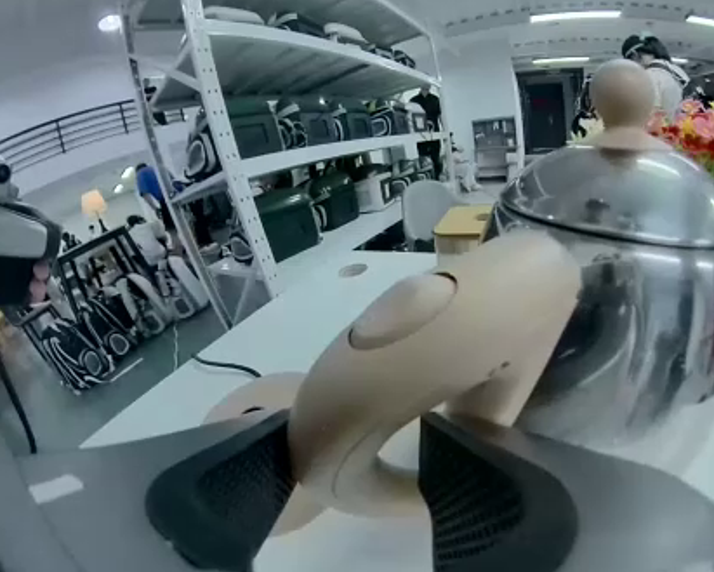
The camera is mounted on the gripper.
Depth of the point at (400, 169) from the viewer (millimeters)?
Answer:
1608 mm
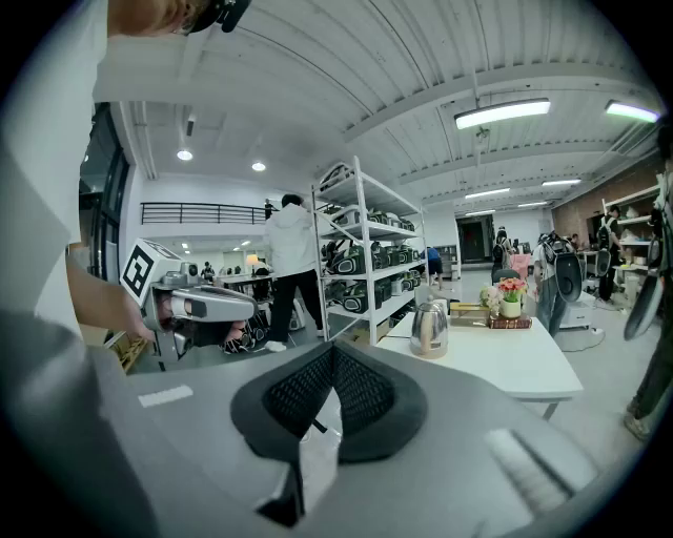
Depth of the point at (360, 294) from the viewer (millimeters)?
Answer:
1395 mm
